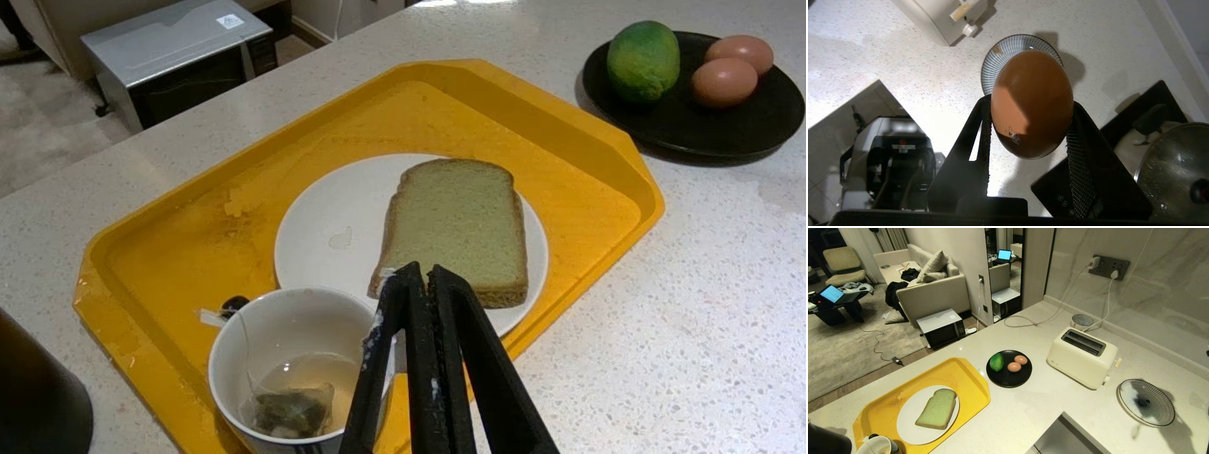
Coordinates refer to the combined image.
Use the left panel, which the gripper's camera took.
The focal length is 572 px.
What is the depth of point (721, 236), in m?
0.455
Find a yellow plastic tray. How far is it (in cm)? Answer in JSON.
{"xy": [180, 240], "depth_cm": 45.2}
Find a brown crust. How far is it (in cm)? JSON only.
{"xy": [458, 229], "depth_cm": 42.6}
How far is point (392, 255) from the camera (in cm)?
41.1
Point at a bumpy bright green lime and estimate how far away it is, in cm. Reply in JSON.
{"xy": [642, 50], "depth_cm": 50.2}
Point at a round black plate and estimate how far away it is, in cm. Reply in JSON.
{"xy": [694, 127], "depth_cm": 52.4}
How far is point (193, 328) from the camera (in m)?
0.403
